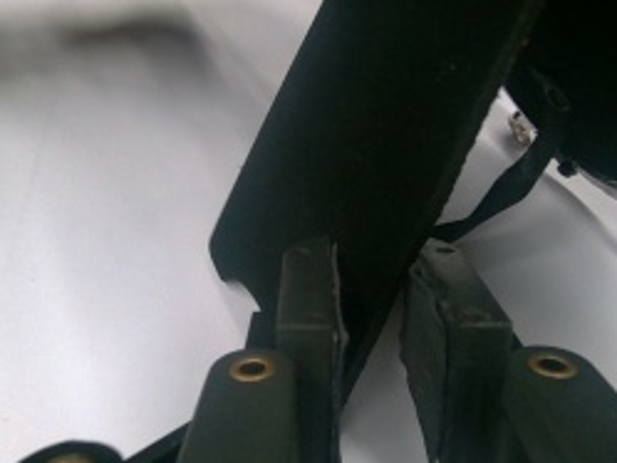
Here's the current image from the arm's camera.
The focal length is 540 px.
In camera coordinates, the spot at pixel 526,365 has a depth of 6.6 cm.
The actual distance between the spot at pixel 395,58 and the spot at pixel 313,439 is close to 6.1 cm.
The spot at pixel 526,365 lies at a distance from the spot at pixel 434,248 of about 3.4 cm.
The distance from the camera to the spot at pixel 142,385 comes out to 13.8 cm.
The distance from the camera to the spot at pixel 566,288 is 14.6 cm.
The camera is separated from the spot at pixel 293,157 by 11.3 cm.
